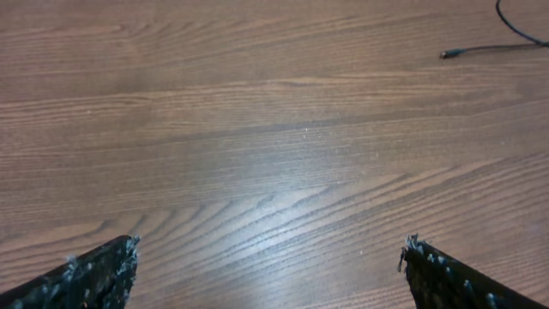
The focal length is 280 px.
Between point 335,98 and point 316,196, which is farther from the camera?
point 335,98

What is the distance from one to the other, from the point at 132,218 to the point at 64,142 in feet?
0.414

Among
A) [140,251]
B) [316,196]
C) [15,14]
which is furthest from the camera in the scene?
[15,14]

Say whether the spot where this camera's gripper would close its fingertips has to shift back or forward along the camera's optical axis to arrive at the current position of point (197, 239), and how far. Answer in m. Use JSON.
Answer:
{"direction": "forward", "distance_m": 0.203}

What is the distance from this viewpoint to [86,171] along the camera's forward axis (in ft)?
1.026

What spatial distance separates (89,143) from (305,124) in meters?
0.264

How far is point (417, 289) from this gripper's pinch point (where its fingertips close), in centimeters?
4.8

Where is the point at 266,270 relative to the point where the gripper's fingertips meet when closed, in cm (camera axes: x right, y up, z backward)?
(-0.9, -8.8, -19.8)

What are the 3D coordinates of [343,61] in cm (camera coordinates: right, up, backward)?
(10.3, 14.3, -42.3)

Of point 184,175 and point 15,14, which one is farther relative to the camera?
point 15,14

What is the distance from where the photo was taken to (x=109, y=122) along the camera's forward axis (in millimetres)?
339

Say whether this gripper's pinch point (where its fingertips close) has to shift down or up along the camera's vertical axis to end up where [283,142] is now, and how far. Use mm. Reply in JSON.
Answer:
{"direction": "up", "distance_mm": 49}

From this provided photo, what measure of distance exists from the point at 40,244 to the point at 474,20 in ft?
2.362

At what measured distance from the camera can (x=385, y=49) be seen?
444mm

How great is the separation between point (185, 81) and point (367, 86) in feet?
0.847

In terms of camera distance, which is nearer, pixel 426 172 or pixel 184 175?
pixel 184 175

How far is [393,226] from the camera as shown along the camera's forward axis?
328mm

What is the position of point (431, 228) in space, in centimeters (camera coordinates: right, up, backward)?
(18.6, -8.8, -33.1)

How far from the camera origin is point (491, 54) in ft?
1.535

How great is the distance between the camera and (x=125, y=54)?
38.3 centimetres

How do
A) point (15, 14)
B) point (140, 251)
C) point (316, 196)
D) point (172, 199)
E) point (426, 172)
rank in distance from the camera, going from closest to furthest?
point (140, 251), point (172, 199), point (316, 196), point (426, 172), point (15, 14)

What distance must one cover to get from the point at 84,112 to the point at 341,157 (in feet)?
1.067

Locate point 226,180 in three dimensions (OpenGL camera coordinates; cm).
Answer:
(-5.7, -3.0, -32.7)

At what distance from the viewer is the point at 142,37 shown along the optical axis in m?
0.398

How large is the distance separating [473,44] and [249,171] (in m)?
0.446

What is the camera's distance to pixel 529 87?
0.447 metres

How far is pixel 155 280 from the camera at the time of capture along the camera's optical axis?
278 mm
